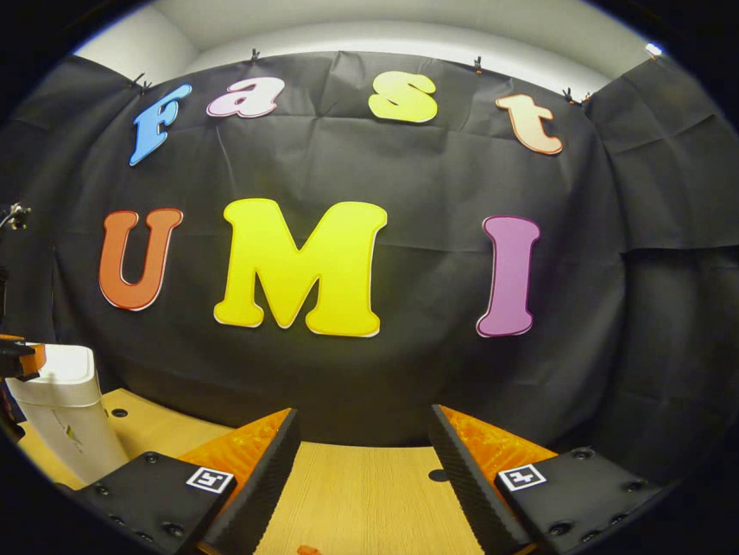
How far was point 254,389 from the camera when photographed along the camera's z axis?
0.529 metres

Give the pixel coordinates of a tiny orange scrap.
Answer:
(308, 552)

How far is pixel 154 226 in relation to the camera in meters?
0.529

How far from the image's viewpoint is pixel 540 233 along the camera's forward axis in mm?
576

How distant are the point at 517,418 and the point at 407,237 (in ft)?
1.925

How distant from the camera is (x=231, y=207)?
56.0cm

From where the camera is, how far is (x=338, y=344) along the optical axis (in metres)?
0.532

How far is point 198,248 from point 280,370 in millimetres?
360

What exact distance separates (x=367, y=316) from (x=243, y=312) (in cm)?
26.0

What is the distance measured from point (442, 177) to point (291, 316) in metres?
0.492

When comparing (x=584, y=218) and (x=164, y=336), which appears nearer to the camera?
(x=164, y=336)

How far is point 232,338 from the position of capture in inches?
20.75

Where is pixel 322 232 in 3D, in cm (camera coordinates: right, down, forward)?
(-9.6, -10.6, 55.4)

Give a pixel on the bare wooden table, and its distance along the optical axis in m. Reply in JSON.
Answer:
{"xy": [365, 495], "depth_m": 0.379}

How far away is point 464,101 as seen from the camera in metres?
0.677

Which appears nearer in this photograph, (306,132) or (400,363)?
(400,363)

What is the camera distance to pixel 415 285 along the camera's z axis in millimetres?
545

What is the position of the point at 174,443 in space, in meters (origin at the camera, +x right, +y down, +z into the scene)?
(-0.448, 0.427, 0.400)
